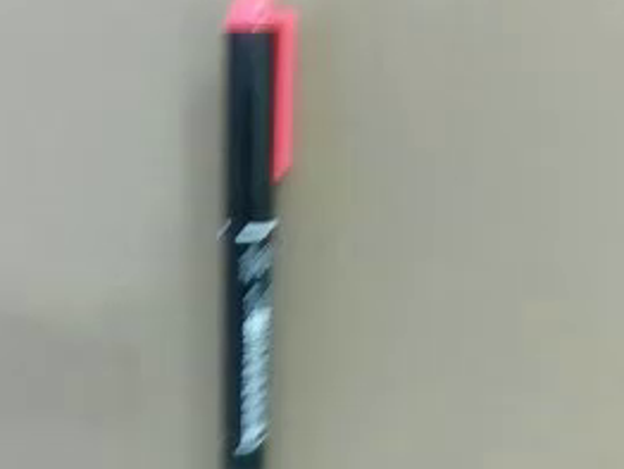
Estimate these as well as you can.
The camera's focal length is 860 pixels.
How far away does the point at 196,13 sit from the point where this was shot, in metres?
0.183

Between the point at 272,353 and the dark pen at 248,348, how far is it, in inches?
0.5

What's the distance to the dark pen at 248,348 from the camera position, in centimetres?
19.1

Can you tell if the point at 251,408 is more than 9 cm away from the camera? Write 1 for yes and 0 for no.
1

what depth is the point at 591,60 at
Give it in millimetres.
181

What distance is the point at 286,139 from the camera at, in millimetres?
185

